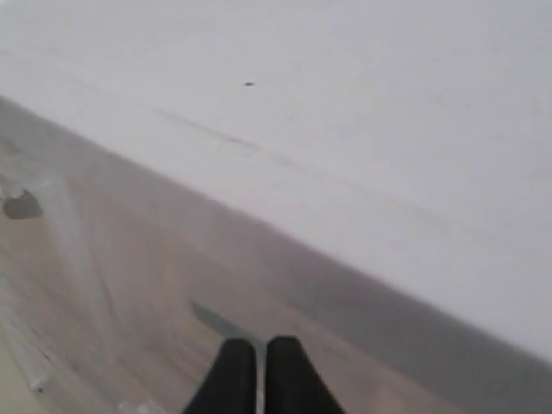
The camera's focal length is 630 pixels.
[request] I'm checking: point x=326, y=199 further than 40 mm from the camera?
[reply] Yes.
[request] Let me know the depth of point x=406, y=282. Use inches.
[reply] 3.4 in.
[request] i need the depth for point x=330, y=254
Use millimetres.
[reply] 95 mm.
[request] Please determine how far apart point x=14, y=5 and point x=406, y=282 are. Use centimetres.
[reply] 24.7 cm.
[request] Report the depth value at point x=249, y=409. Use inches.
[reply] 3.6 in.
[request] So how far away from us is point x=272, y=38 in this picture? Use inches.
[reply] 7.8 in.
